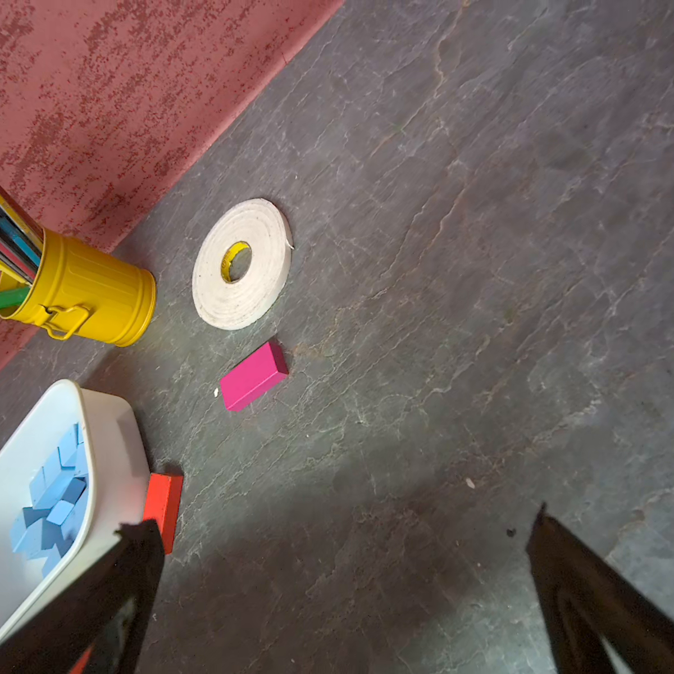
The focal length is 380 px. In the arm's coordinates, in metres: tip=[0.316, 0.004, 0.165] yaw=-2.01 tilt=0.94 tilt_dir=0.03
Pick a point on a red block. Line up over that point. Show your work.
Red block: at (165, 485)
Where the gripper would land: (483, 505)
Gap right in the image: about -0.265 m
Gap up in the image: about 0.005 m
Image right, in the arm's axes = (cos(yaw), sin(yaw)) = (cos(-2.01), sin(-2.01)) = (-0.425, -0.905)
Image up, in the arm's axes = (-sin(yaw), cos(yaw)) = (0.905, -0.425)
Move = gap right * image right + gap up * image up = -0.265 * (-0.425, -0.905) + 0.005 * (0.905, -0.425) = (0.117, 0.238) m
Goal = tip + move = (0.316, 0.004) + (0.117, 0.238) = (0.433, 0.242) m
Distance to move = sqrt(0.117^2 + 0.238^2) = 0.265 m
Lined up before the move (within 0.02 m)? 0.265 >= 0.02, so no
